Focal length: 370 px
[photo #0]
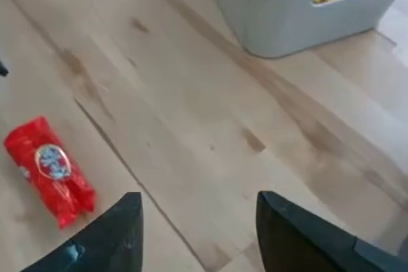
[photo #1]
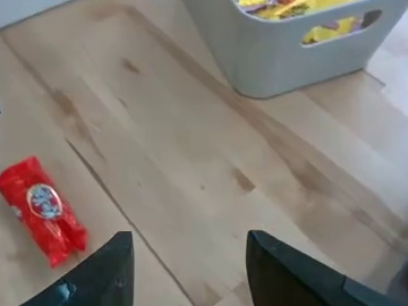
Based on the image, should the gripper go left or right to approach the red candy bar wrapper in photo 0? left
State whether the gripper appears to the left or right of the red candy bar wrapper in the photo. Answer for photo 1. right
